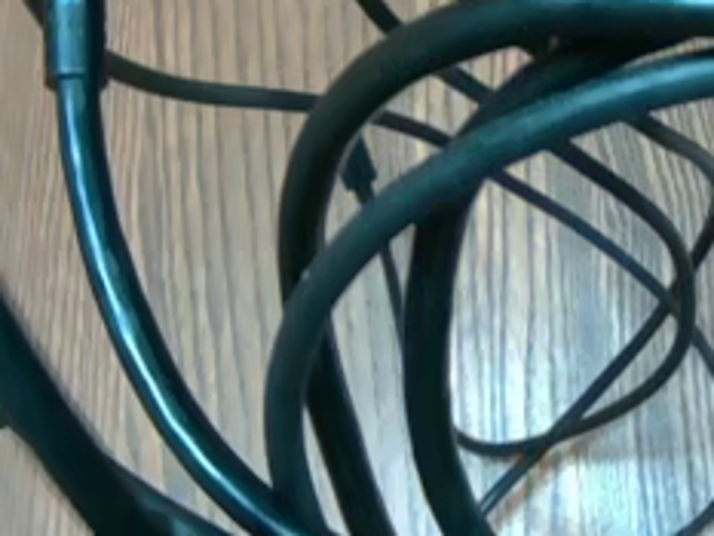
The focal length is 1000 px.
real distance the surface at (553, 237) to the surface at (700, 516): 112 mm
real distance the surface at (516, 366) to the surface at (197, 353): 126 mm
real distance the surface at (559, 439) to the surface at (22, 139): 276 mm
